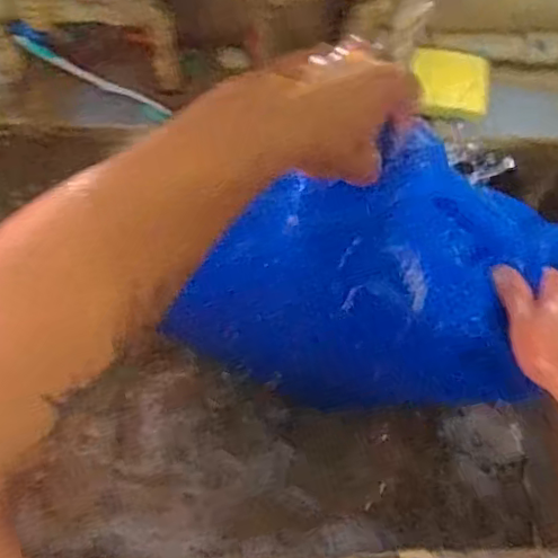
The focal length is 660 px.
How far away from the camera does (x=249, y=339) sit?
34.25 inches

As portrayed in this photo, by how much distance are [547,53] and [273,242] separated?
38.9cm

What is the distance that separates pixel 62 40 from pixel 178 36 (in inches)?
4.68

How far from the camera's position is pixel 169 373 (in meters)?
0.870

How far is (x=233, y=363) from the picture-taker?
87.0cm

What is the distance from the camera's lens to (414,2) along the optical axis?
2.361ft

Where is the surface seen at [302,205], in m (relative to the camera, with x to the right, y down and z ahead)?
(0.031, -0.090, 0.839)

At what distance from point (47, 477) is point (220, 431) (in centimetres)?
21.8

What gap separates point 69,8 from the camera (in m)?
0.683

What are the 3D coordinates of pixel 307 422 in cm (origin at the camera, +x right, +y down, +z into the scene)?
(3.7, 18.7, 84.6)

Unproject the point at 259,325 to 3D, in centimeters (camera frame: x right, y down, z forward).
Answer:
(-2.4, 6.3, 87.0)

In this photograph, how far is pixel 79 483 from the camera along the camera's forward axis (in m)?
0.812

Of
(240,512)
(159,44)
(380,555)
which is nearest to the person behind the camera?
(380,555)

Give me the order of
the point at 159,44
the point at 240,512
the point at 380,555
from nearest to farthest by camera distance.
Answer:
the point at 380,555, the point at 159,44, the point at 240,512

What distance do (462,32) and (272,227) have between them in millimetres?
319

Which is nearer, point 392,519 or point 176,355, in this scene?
point 392,519

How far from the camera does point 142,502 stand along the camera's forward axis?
794 millimetres

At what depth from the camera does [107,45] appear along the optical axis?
2.332 feet

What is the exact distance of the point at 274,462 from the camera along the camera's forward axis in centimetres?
82.6

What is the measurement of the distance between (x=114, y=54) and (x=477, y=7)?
0.393m

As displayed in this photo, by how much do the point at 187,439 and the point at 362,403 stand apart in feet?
0.744

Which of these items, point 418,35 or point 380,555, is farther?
point 418,35
